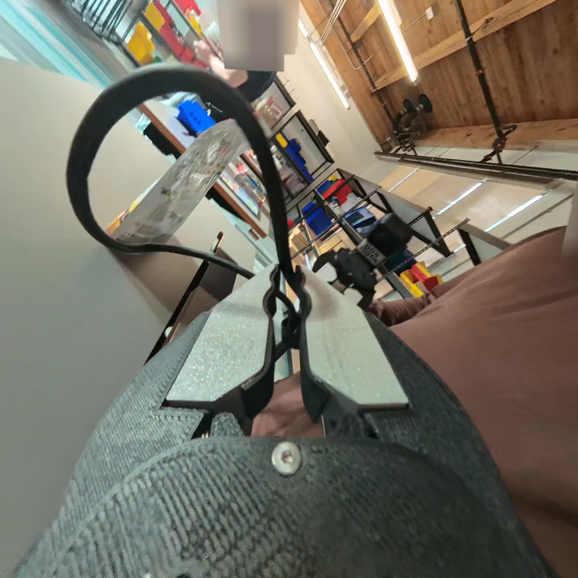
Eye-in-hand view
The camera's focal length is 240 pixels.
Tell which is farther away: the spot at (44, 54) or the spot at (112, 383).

spot at (44, 54)

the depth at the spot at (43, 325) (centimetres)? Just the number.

29.2

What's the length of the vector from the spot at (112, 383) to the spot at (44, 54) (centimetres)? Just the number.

339.2

